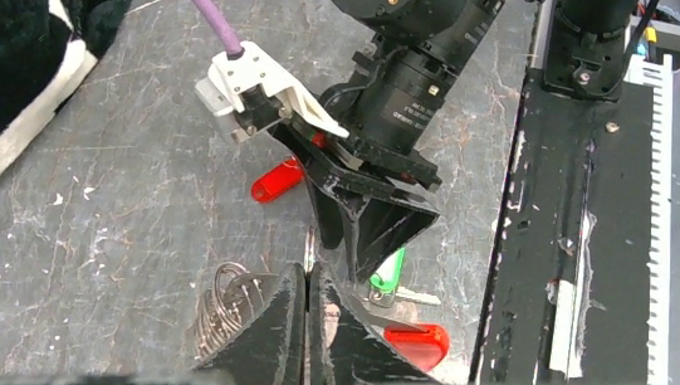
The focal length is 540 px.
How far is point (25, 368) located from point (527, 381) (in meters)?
0.353

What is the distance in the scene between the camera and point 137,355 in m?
0.377

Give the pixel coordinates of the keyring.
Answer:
(224, 300)

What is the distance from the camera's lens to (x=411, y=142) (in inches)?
13.07

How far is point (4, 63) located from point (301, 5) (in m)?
0.286

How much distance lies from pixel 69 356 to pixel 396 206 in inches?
10.01

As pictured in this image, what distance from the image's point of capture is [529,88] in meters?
0.513

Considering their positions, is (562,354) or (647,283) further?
(647,283)

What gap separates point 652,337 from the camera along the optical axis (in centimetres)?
39.5

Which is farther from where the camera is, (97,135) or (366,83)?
(97,135)

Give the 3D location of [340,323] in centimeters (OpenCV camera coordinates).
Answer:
(0.0, 2.4, 10.0)

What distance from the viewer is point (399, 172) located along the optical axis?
329 millimetres

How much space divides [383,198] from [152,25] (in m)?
0.351

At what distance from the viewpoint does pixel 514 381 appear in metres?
0.378

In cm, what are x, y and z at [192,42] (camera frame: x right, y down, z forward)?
(-14.5, -14.8, 53.2)

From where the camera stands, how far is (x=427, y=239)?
432 mm

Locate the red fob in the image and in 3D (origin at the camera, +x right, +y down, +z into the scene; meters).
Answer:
(417, 344), at (0.054, 0.105, 0.376)

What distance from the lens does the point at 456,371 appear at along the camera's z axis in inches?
15.00

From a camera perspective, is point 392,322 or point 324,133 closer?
point 324,133
